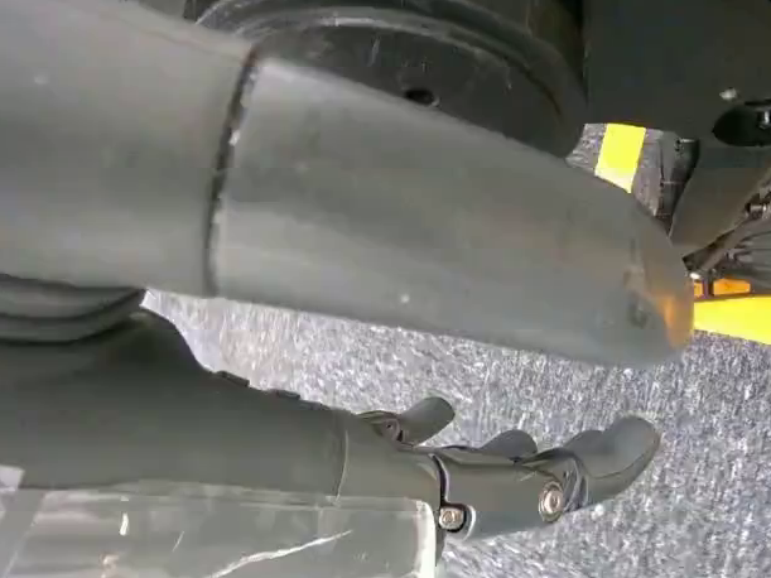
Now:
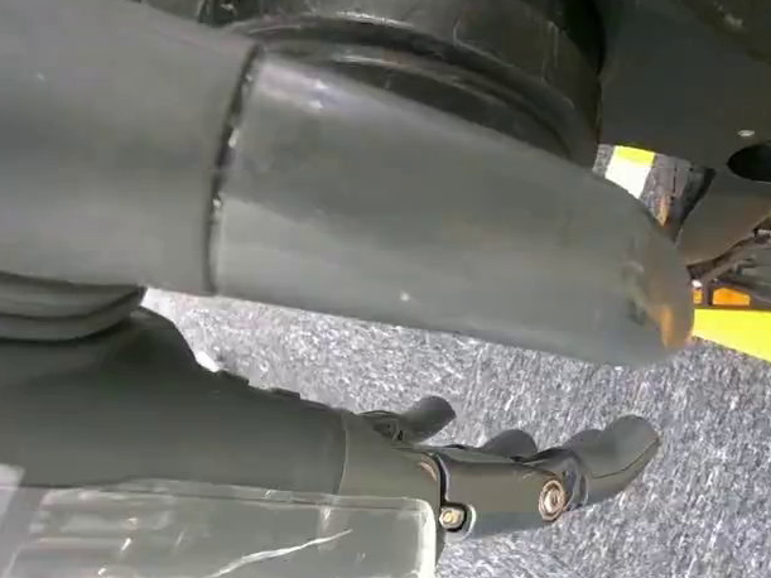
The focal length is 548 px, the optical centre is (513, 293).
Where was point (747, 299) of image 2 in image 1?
[747, 286]
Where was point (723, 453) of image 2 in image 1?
[744, 444]
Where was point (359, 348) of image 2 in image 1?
[364, 384]
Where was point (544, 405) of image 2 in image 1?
[557, 418]
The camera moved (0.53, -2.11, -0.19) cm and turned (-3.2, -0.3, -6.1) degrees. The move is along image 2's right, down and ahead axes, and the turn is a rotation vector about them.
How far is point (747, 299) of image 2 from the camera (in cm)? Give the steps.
Same point in image 1: (747, 286)
Lens distortion: small
Corrected for the turn = (747, 286) rotated by (3.2, 0.3, 6.1) degrees = (752, 281)
Parallax in y = 281 - 299 = -18 px
Pixels from centre = 281 - 293 = -12 px
Depth = (focal length * move down - pixels from centre * move ahead) / parallax = (548 * (-2.11) - (-12) * (-0.19)) / (-18) = (-1156.28 - 2.28) / (-18) = -1158.56 / (-18) = 64.4 cm
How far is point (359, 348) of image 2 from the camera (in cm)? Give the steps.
Same point in image 1: (364, 384)
Lens distortion: small
Corrected for the turn = (364, 384) rotated by (3.2, 0.3, 6.1) degrees = (361, 337)
Parallax in y = 337 - 348 = -11 px
Pixels from centre = 337 - 293 = 44 px
Depth = (focal length * move down - pixels from centre * move ahead) / parallax = (548 * (-2.11) - 44 * (-0.19)) / (-11) = (-1156.28 - (-8.36)) / (-11) = -1147.92 / (-11) = 104.4 cm
